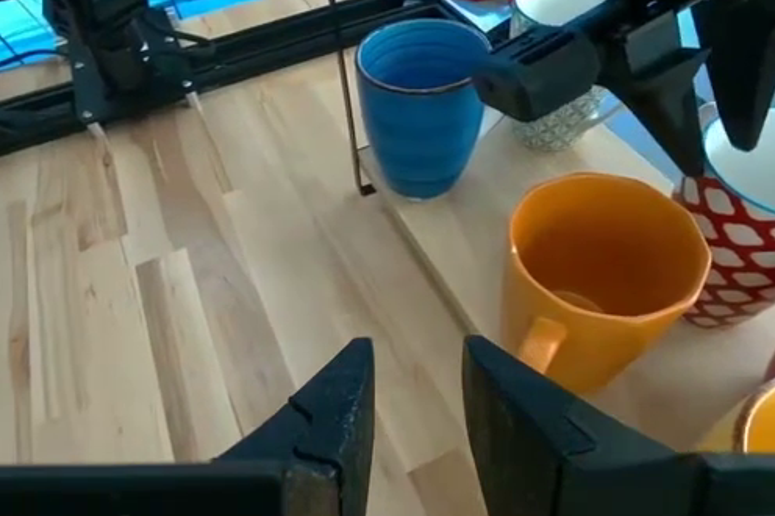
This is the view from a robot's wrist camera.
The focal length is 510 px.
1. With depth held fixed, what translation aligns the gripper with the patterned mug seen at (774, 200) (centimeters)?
Right 17 cm, then up 0 cm.
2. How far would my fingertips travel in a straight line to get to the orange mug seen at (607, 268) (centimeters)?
22 cm.
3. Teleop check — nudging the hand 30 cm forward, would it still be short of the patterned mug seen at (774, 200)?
No.
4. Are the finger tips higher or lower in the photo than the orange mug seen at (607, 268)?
Lower.
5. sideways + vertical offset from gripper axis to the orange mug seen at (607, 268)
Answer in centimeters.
Right 12 cm, then down 4 cm.
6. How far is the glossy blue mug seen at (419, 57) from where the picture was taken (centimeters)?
36 cm.
